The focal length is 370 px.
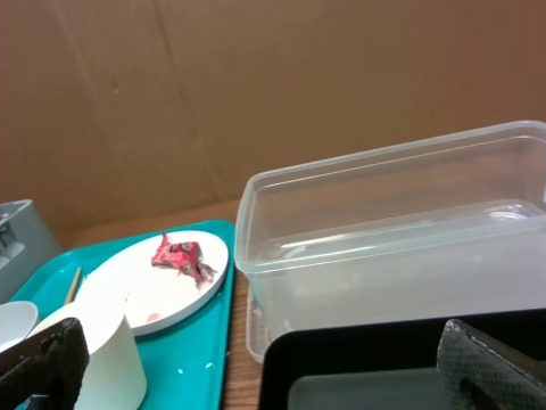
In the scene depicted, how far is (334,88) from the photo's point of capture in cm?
55.7

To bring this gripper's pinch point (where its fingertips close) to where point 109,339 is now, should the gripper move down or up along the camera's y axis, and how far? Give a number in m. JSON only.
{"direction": "down", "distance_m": 0.061}

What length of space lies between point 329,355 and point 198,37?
459mm

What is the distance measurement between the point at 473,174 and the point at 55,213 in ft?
2.279

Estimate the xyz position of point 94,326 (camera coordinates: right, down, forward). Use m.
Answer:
(-0.134, 0.091, 0.272)

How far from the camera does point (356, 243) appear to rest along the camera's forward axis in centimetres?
43.8

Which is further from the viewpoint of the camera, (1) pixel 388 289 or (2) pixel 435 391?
(1) pixel 388 289

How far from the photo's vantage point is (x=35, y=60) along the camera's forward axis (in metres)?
0.552

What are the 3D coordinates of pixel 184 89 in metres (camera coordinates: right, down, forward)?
(-0.137, -0.179, 0.565)

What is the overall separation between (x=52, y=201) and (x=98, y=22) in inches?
13.28

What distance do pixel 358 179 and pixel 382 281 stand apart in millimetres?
166

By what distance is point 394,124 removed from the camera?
581mm

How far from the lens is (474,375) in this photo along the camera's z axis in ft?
0.268

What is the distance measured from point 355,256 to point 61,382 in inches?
8.18

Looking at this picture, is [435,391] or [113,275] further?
[113,275]

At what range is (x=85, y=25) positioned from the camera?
52.6 cm

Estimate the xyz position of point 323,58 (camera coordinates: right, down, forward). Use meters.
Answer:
(0.073, -0.213, 0.538)

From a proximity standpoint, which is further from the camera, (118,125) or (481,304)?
(118,125)

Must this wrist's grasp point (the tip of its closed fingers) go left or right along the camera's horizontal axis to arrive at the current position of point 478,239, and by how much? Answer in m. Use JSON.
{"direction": "right", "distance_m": 0.144}

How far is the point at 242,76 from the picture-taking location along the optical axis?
0.554 meters

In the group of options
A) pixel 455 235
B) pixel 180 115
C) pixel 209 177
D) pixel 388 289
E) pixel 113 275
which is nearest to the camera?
pixel 455 235

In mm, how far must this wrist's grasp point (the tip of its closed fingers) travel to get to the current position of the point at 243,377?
242

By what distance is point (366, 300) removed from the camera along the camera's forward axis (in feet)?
0.995

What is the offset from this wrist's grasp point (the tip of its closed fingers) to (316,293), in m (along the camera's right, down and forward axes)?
(0.038, 0.035, 0.199)

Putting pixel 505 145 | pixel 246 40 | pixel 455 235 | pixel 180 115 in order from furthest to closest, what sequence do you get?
pixel 180 115 → pixel 246 40 → pixel 505 145 → pixel 455 235

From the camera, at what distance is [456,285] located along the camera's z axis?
293 mm

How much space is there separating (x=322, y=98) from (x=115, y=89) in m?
0.323
